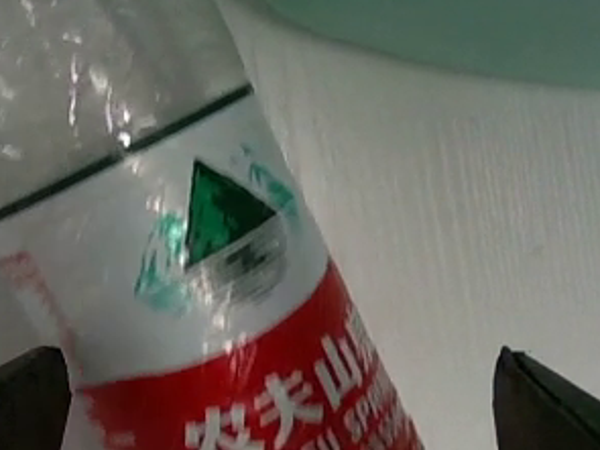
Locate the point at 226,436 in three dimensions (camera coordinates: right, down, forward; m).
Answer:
(-0.013, 0.039, 0.144)

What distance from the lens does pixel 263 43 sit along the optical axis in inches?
7.99

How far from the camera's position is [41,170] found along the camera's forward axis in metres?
0.136

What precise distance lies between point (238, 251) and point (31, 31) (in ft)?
0.170

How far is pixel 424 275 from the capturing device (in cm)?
22.0

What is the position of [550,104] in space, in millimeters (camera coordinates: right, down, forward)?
(71, -34, 227)

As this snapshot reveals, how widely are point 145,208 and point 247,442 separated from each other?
0.153ft

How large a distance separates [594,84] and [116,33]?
0.129 m

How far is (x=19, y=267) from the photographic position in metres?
0.144

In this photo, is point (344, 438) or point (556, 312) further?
point (556, 312)

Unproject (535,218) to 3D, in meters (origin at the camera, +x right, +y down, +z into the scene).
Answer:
(0.068, -0.002, 0.229)

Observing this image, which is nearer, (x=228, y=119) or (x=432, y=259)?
(x=228, y=119)

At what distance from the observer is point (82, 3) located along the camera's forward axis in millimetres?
144

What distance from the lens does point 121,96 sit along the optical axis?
13.7 cm

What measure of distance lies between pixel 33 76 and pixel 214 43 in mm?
36

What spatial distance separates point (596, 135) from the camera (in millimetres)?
232

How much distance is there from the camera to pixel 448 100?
0.218m

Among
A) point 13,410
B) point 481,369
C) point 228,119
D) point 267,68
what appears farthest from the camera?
point 481,369

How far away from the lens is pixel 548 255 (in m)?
0.231

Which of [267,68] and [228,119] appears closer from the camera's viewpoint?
[228,119]

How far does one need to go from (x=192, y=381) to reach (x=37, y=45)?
0.064 metres

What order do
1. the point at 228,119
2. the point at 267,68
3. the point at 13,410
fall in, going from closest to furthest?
1. the point at 13,410
2. the point at 228,119
3. the point at 267,68

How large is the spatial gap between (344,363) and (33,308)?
0.196ft
